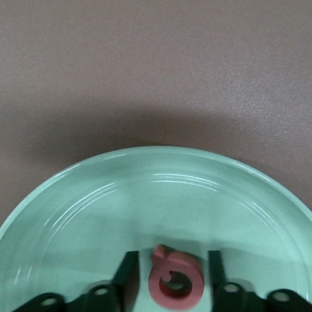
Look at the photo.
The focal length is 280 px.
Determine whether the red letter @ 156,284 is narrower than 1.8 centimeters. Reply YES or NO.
NO
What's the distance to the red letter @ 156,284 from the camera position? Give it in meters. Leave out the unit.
0.146
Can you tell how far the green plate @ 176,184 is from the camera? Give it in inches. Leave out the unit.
6.1
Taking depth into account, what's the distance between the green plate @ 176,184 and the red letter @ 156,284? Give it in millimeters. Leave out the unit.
54
